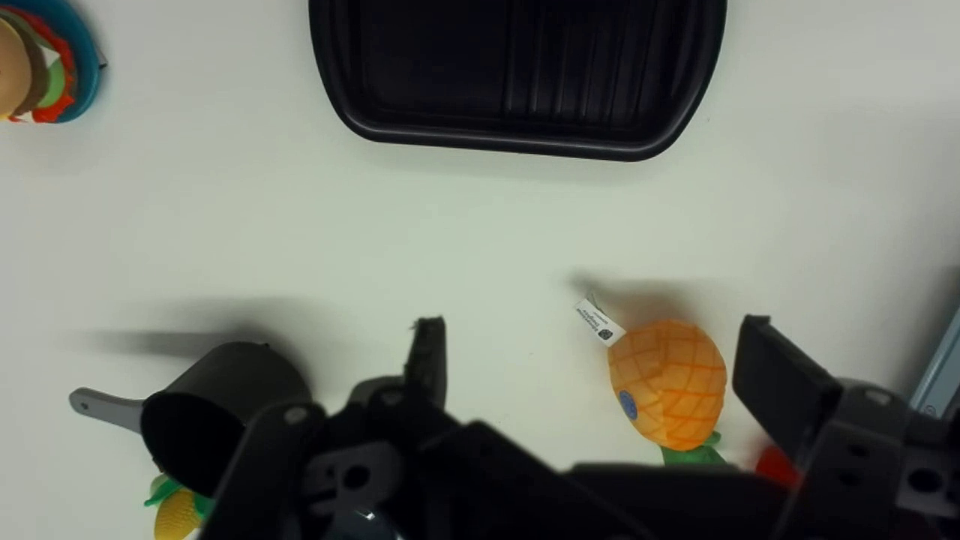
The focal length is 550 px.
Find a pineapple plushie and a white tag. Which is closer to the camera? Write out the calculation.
Pineapple plushie: at (668, 370), depth ~ 38.2 cm
White tag: at (608, 331), depth ~ 42.2 cm
Depths: 38.2 < 42.2
Answer: pineapple plushie
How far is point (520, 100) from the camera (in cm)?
38.3
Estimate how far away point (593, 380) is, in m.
0.483
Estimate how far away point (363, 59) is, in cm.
38.2
